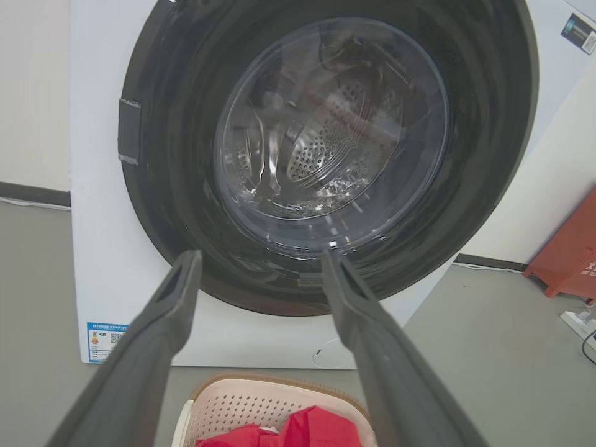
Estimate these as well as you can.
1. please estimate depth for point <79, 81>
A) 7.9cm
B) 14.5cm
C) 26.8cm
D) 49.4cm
C
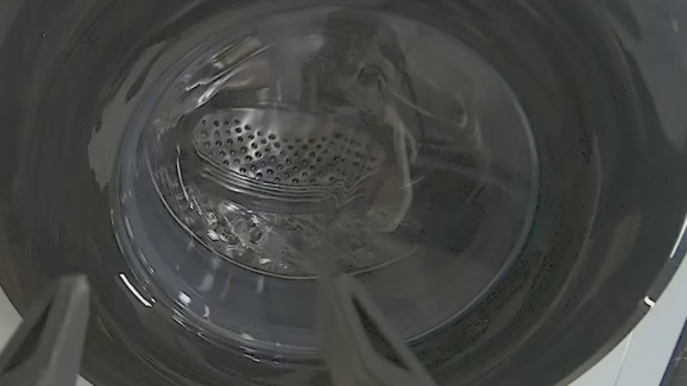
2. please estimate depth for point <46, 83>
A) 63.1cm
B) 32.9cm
B
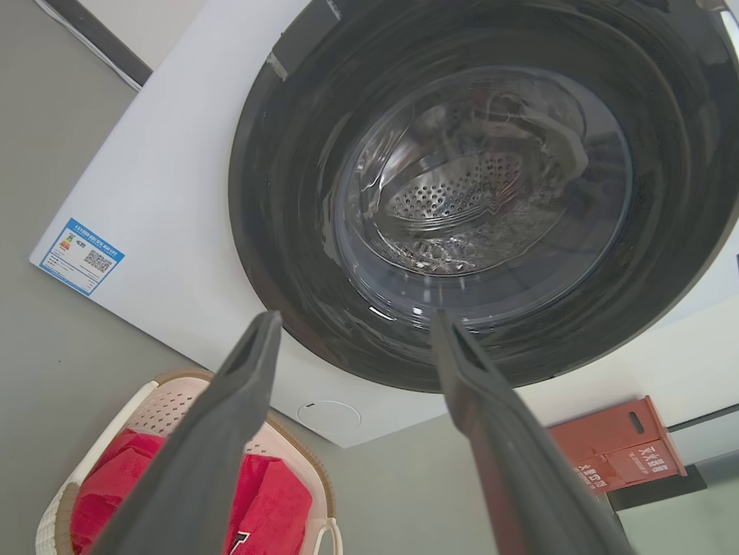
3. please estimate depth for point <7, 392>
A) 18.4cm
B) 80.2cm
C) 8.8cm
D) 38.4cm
D
